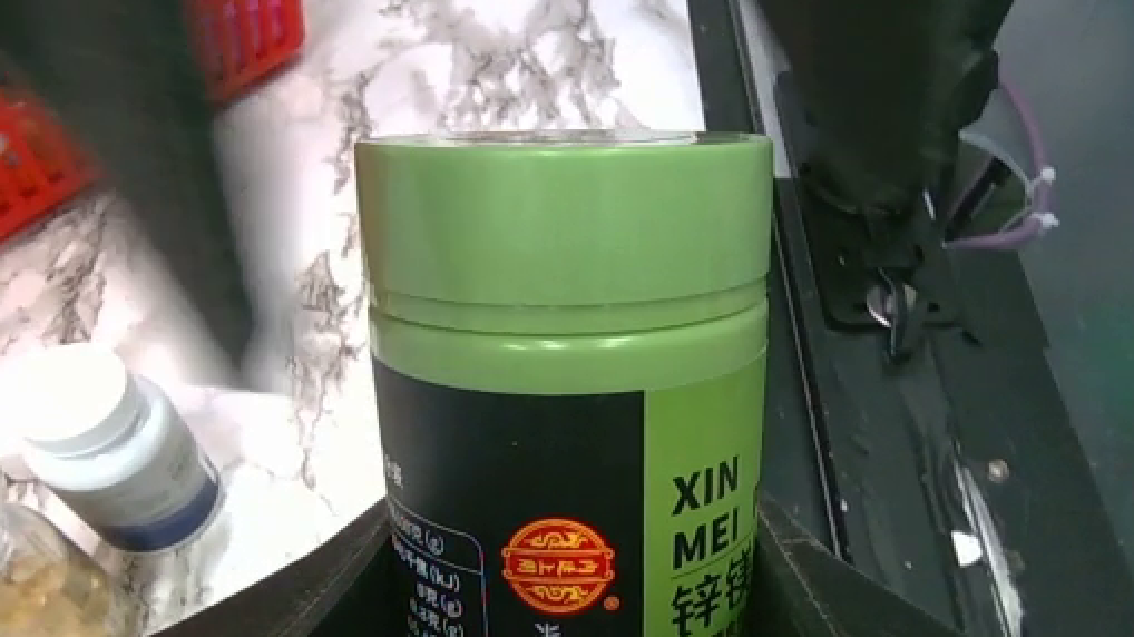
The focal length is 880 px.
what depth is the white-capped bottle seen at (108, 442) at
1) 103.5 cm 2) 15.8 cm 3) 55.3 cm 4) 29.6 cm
4
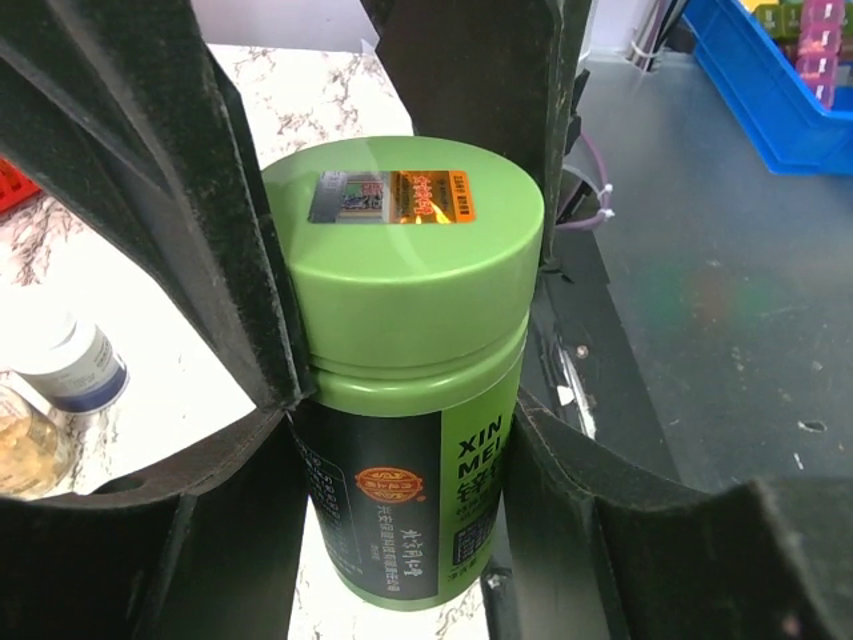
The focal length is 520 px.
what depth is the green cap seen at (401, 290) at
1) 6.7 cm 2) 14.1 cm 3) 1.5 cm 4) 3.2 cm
1
